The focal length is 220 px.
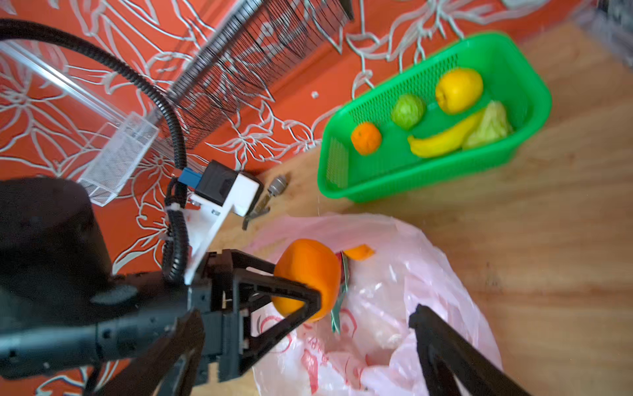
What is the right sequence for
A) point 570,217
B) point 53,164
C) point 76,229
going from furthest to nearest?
point 53,164 → point 570,217 → point 76,229

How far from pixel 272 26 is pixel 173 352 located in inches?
23.86

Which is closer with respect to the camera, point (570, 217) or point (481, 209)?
point (570, 217)

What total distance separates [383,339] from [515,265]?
0.691ft

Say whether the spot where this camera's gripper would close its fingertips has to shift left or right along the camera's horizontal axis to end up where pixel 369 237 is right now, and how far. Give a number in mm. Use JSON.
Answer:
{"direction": "right", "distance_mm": 95}

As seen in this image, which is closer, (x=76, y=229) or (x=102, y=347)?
(x=76, y=229)

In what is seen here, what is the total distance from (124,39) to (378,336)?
867mm

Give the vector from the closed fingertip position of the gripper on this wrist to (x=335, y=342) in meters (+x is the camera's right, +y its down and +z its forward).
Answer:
(0.047, 0.196, 0.294)

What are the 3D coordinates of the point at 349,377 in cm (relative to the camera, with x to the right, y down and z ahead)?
(5.6, 24.1, 30.6)

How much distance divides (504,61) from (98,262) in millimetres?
560

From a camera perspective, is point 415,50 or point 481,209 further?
point 415,50

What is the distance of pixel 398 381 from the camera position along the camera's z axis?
260 mm

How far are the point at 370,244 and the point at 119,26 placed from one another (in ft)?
2.52

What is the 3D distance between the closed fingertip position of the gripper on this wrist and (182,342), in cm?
4.7

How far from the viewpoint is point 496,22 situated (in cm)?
46.3

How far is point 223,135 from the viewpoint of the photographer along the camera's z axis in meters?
0.82

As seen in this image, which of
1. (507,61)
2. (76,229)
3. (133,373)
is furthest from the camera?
(507,61)

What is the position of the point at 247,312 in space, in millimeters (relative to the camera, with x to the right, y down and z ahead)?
(-44, 81, 159)

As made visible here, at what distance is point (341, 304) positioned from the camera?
16.42 inches

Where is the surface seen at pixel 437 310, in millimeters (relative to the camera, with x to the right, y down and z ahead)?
(155, 134, 266)

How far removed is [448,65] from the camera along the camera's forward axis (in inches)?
17.75

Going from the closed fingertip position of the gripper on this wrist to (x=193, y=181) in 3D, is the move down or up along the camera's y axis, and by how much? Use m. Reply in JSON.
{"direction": "up", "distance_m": 0.059}

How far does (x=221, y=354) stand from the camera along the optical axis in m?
0.15

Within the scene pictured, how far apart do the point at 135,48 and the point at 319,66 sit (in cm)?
49.7

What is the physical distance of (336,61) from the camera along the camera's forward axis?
569 mm

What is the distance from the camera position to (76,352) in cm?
14.0

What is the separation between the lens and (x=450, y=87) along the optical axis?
426mm
